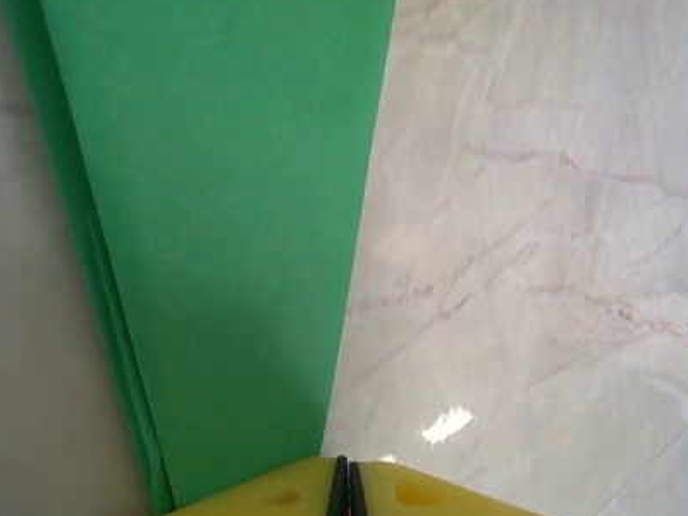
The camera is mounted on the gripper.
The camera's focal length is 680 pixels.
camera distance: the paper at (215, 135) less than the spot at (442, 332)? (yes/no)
Yes
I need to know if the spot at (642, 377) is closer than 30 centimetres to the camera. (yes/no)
Yes
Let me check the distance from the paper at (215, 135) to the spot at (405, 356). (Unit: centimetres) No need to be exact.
The distance is about 5 centimetres.
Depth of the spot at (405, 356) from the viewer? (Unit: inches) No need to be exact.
It's roughly 4 inches from the lens.
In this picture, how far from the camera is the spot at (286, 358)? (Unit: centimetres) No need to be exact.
That's 8 centimetres.
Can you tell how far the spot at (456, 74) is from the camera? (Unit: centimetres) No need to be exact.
That's 10 centimetres.
